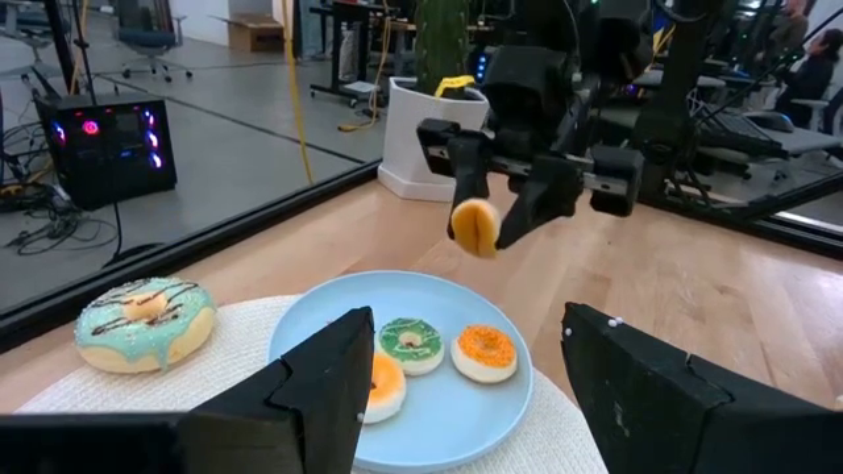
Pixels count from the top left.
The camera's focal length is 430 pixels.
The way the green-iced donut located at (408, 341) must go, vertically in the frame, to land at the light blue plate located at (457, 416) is down.
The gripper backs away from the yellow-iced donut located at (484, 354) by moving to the left.
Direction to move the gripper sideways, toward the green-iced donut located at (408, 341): left.
